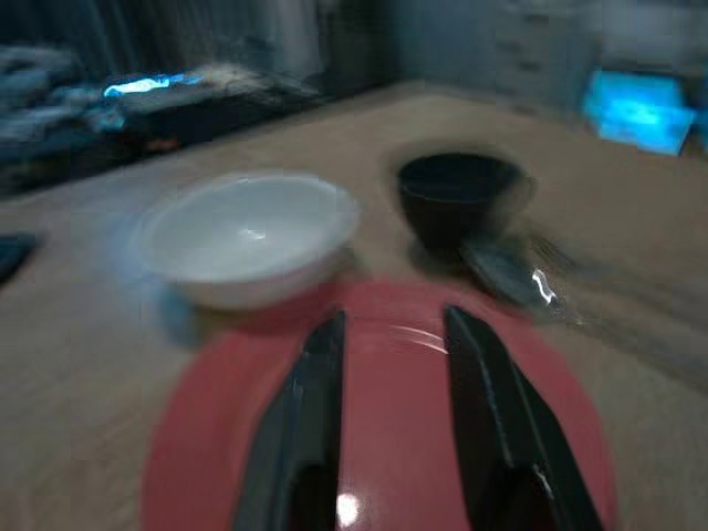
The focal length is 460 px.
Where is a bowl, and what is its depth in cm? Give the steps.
Pixel: (241, 242)
Endpoints: (142, 247), (349, 235)
Span in pixels = sqrt((349 - 142)^2 + (247 - 235)^2) = 207 px
True span: about 14.7 cm
Depth = focal length * true span / span in pixels = 460 * 14.7 / 207 = 32.7 cm
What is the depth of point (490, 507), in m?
0.071
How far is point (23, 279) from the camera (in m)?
0.408
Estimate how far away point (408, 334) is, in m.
0.285
